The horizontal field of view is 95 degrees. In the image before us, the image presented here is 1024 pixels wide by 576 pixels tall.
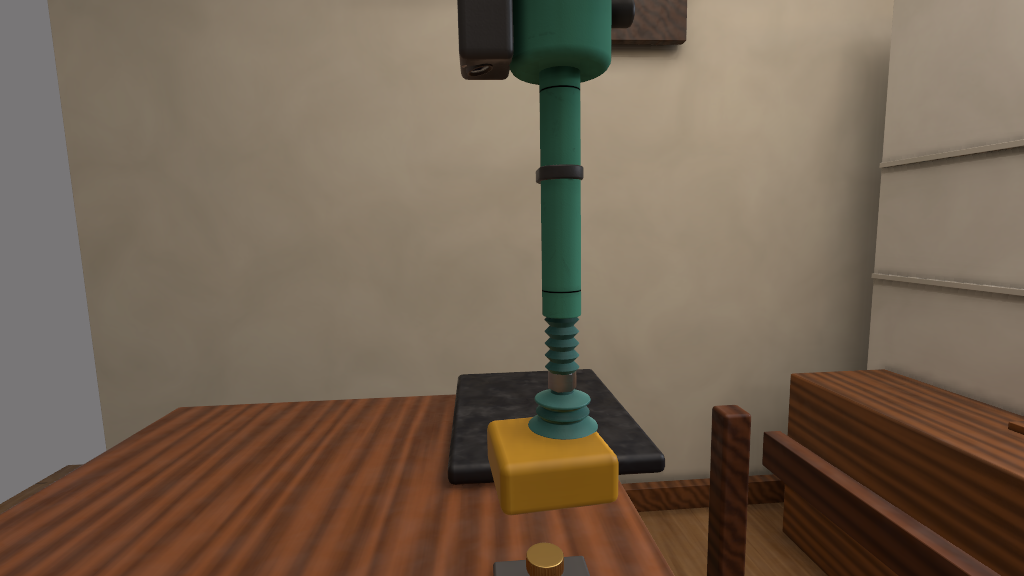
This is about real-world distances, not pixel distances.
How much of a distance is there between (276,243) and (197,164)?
0.385 m

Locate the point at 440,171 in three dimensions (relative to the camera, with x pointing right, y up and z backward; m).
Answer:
(-0.269, 0.438, -1.781)

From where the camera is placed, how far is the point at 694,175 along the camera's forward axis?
6.096 ft

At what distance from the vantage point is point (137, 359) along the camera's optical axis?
69.93 inches

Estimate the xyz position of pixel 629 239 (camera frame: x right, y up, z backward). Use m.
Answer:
(0.463, 0.191, -1.869)

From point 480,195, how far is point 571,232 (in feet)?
5.368

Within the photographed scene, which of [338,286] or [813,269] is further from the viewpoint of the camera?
[813,269]

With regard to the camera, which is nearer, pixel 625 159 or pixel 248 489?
pixel 248 489

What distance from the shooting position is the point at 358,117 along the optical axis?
5.691 feet

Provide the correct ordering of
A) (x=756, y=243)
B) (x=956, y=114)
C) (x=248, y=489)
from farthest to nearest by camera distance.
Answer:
1. (x=756, y=243)
2. (x=956, y=114)
3. (x=248, y=489)

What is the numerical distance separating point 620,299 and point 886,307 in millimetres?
944

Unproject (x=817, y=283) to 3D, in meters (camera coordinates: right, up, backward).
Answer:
(1.259, 0.019, -1.952)

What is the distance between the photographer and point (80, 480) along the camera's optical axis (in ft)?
2.631

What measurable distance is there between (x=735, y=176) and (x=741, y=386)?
0.863m

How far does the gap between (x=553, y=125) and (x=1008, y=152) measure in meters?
1.787

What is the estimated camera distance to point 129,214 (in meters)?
1.713

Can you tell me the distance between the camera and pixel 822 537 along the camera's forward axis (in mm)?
1578

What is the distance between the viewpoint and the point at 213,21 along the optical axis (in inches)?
65.32

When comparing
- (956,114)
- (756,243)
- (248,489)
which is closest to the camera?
(248,489)

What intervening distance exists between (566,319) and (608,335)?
1744mm

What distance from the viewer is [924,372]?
1.584 metres

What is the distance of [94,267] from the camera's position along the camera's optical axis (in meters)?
1.725

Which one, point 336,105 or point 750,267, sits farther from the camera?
point 750,267
